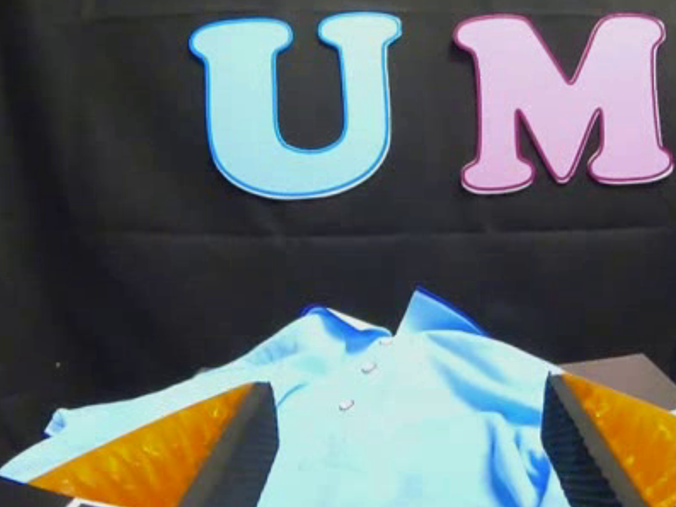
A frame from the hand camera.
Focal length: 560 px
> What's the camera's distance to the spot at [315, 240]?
83.1 centimeters
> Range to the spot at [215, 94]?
78.0 centimeters
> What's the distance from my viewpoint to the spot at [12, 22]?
75.1 centimeters
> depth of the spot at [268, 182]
81.0 centimeters
